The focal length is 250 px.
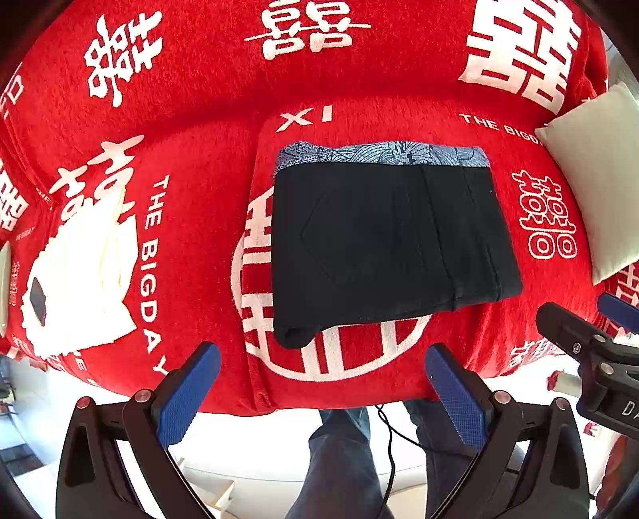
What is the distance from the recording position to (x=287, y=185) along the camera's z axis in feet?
0.771

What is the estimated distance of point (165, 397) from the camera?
2.61 inches

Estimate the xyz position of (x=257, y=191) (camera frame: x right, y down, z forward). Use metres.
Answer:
(-0.090, -0.115, 0.345)

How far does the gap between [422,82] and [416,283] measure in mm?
372

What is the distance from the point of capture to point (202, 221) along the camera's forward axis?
329mm

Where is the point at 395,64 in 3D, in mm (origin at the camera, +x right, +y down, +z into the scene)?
(125, -331, 281)

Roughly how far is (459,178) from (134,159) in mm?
584

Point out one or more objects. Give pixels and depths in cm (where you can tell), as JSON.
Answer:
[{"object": "red cover", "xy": [200, 168], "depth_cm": 35.9}, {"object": "blue patterned band", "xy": [383, 154]}]

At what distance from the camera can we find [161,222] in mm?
329

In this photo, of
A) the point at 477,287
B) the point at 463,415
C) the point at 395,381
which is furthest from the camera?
the point at 395,381

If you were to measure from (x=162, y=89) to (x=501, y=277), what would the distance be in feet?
1.853

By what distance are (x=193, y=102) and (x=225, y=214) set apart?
242 mm

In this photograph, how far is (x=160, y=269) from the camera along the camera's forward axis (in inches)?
12.16

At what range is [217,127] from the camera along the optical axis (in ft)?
1.249

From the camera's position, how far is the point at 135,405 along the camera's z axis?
0.189ft

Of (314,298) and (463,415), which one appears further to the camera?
(314,298)

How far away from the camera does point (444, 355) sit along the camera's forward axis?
0.086 metres

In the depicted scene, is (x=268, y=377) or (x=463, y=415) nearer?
(x=463, y=415)
